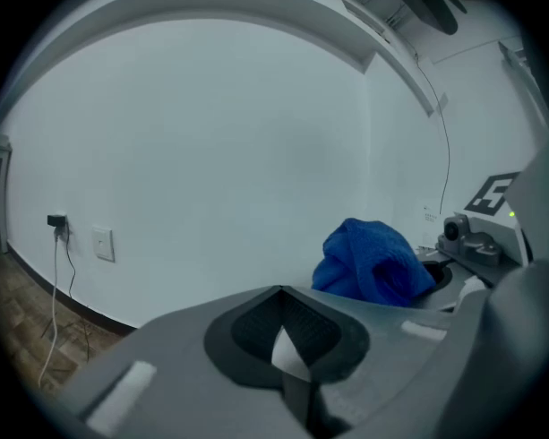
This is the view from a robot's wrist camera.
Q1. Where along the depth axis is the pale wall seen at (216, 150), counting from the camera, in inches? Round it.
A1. 12 inches

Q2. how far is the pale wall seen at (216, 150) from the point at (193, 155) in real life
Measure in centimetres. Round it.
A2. 6 centimetres

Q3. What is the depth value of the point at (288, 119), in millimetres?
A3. 350 millimetres

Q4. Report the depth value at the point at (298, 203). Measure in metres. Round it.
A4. 0.39 metres

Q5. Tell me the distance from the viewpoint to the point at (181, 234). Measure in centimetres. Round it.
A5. 31 centimetres

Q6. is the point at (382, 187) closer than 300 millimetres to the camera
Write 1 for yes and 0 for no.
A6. 0

